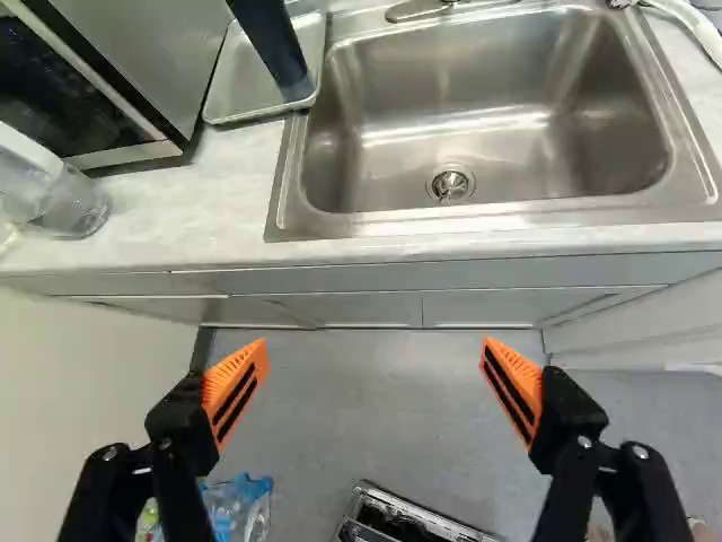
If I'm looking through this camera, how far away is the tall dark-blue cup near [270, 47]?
342 millimetres
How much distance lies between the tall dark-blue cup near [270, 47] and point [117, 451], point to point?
439 millimetres
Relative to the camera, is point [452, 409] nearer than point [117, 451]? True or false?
False
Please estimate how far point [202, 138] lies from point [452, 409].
936 millimetres
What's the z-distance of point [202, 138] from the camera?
415 millimetres
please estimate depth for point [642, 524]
79 millimetres
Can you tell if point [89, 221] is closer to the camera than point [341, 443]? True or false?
True
